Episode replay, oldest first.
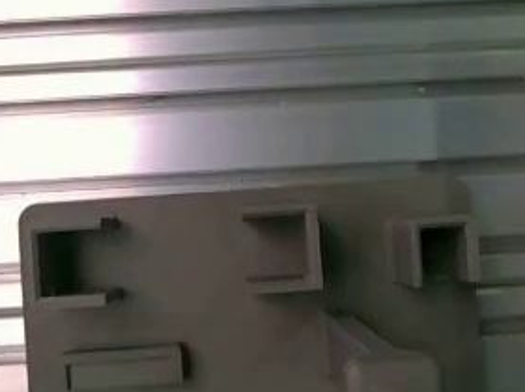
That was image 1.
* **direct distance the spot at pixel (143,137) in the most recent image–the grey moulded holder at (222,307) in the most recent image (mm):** 92
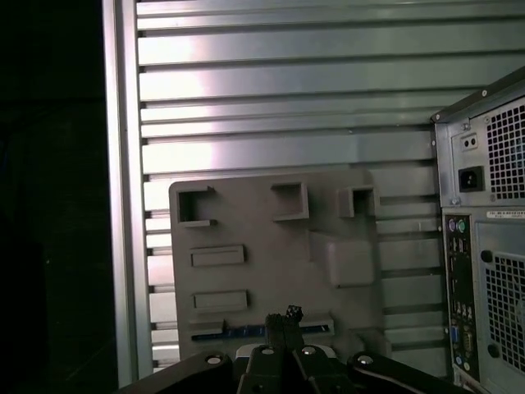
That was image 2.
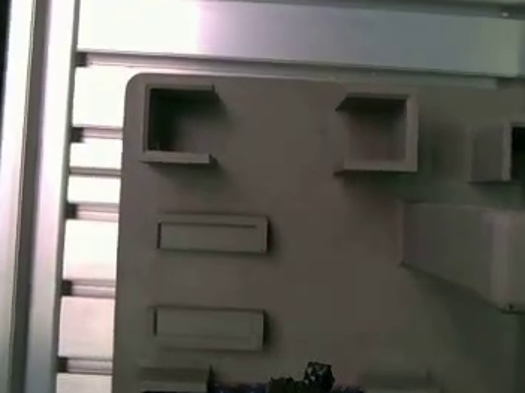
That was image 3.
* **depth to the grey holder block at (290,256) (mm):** 302
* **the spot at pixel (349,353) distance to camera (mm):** 303
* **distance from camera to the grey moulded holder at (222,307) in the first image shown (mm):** 355
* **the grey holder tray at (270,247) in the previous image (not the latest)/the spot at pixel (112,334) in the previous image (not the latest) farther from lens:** spot at pixel (112,334) in the previous image (not the latest)
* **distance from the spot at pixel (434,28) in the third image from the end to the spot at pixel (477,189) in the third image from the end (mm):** 83
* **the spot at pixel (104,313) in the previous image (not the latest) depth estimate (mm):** 1134
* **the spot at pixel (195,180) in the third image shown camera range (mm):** 301
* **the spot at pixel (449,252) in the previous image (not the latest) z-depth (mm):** 333
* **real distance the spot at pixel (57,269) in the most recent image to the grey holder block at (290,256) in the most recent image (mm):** 121
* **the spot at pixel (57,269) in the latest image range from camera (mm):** 307
